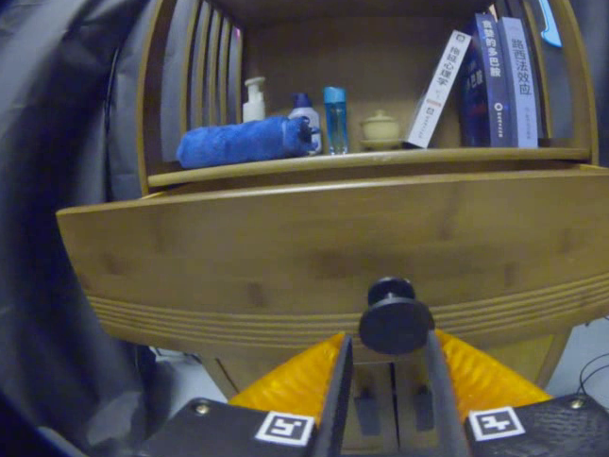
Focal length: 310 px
the rolled blue cloth near x=240, y=141 to the square black-and-white marker near x=284, y=429 dist:
35 centimeters
the square black-and-white marker near x=284, y=429 distance from lens:
7 centimeters
sensor-to-white pump bottle near x=255, y=99 distance:
54 centimeters
distance camera to the small tan lidded pot near x=379, y=128:
49 centimeters
Distance (the small tan lidded pot near x=379, y=128, the white pump bottle near x=255, y=99):
25 centimeters
farther from camera (pixel x=216, y=181 vs pixel x=247, y=56):
Pixel x=247, y=56
the rolled blue cloth near x=240, y=141 observed depth:
36 centimeters
lens-to-pixel x=260, y=149 distance:
36 centimeters
